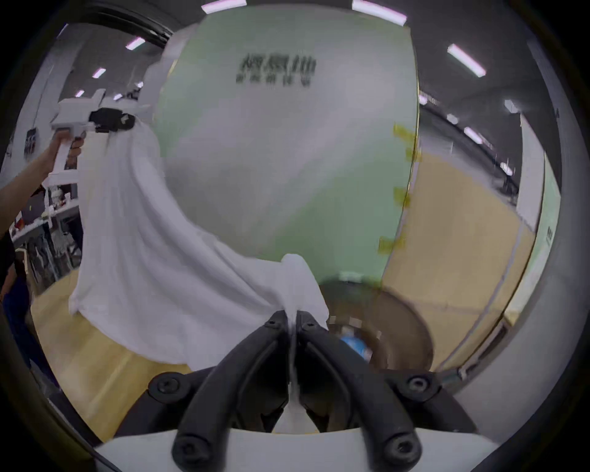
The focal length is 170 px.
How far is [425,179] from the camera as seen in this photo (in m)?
0.485

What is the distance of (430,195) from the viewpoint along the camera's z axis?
0.489 m
